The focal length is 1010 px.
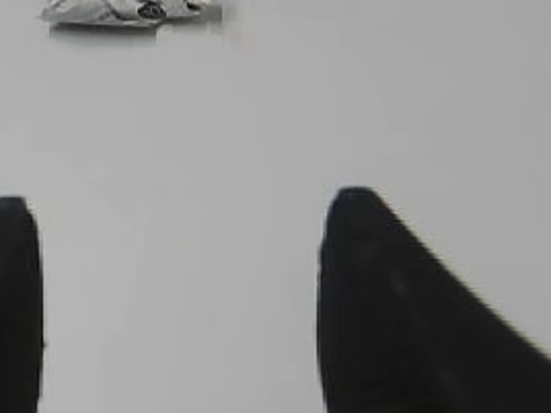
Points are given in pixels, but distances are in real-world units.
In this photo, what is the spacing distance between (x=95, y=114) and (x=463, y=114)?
0.462 feet

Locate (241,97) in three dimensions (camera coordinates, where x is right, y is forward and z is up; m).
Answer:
(-0.013, 0.391, 0.042)

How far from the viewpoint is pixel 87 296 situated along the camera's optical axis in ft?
1.151

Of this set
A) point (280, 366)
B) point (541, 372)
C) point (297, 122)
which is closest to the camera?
point (541, 372)

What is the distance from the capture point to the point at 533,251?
14.22 inches

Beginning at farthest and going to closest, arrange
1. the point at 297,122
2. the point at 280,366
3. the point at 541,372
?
1. the point at 297,122
2. the point at 280,366
3. the point at 541,372

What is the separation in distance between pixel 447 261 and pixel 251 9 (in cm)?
13.2

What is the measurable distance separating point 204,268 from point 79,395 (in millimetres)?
59

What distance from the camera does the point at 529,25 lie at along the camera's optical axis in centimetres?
40.9

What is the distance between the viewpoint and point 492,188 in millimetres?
373

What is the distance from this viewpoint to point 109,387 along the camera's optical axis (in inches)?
13.24

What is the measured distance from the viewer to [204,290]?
352 mm

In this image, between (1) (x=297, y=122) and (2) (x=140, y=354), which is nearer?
(2) (x=140, y=354)

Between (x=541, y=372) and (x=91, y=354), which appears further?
(x=91, y=354)

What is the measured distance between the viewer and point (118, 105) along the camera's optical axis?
0.388 meters

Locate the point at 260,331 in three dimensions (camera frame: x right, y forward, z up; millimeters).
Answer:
(-5, 346, -41)

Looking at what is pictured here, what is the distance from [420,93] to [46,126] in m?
0.145

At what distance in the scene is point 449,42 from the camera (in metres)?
0.405

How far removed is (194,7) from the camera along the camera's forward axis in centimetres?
40.1

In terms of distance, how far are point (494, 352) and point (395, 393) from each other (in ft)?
0.033

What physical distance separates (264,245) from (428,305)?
26.7 centimetres

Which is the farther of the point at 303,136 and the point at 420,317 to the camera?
the point at 303,136

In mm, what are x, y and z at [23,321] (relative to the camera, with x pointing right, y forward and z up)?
(-27, 108, -12)
